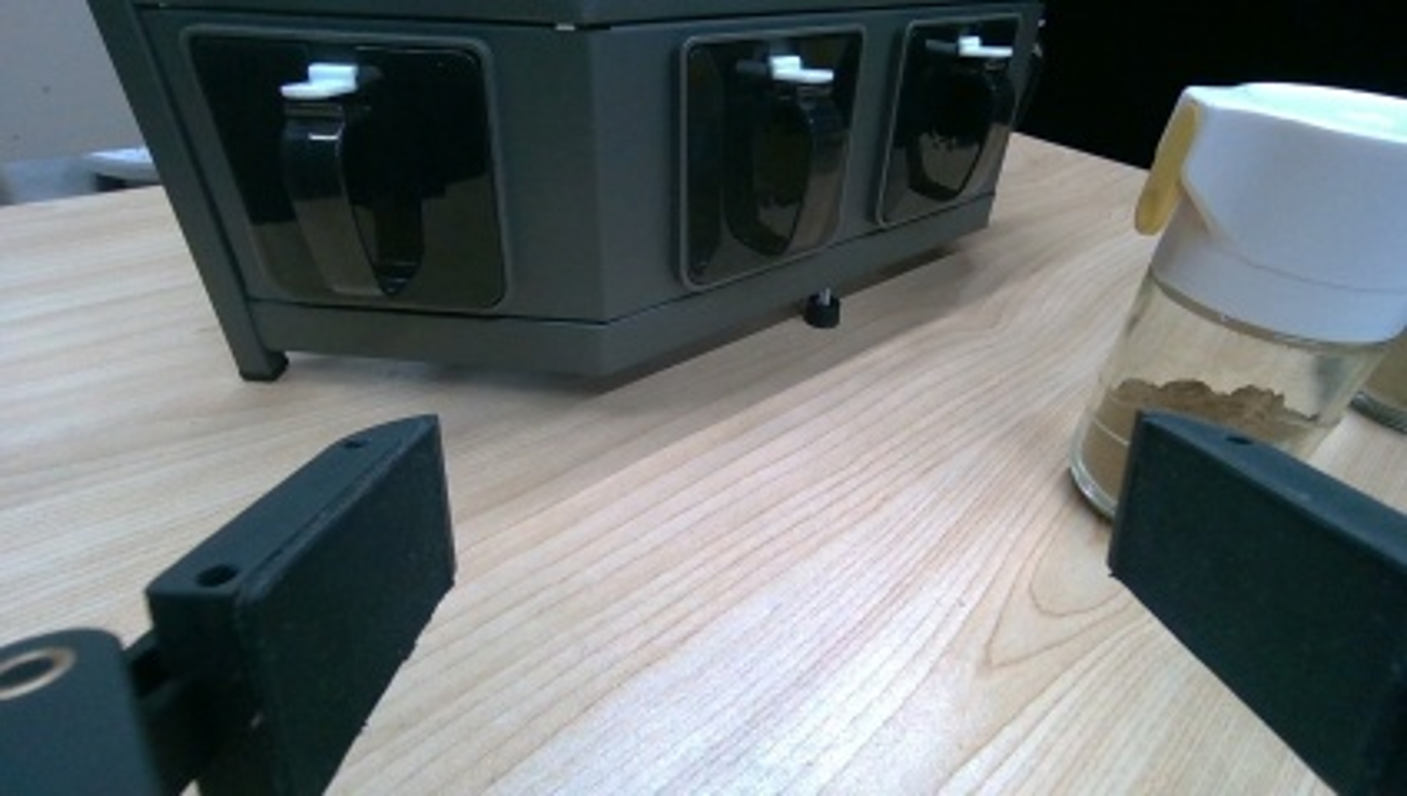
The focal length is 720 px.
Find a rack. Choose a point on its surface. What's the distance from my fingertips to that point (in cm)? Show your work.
Where the fingertips would meet: at (765, 447), depth ≈ 11.4 cm
Rack: at (582, 184), depth ≈ 22.3 cm
Forward = object depth - fingertip depth = 22.3 - 11.4 = 10.9 cm
Right of the fingertips ≈ -4.7 cm
Down from the fingertips ≈ -7.4 cm
Distance = √(forward² + right² + down²) = √(10.9² + (-4.7)² + (-7.4)²) = 14.0 cm
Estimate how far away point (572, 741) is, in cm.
16.6
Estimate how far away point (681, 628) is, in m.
0.195
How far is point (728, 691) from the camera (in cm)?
18.0
